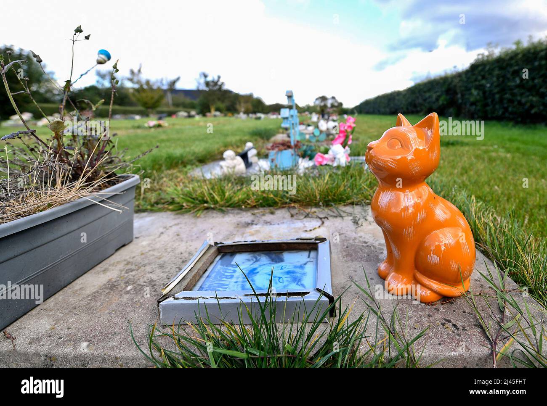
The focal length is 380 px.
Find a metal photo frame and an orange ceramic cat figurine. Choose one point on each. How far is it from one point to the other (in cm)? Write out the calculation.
Metal photo frame: pixel (244, 299), depth ~ 39.5 cm
Orange ceramic cat figurine: pixel (418, 216), depth ~ 39.0 cm
Offset in the image plane ~ 19.7 cm
Depth offset = 39.5 - 39.0 = 0.5 cm
Distance = sqrt(offset in the image plane**2 + depth offset**2) = sqrt(19.7**2 + 0.5**2) = 19.7 cm
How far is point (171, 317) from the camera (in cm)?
40.2
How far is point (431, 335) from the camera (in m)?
0.370
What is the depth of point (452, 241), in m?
0.386
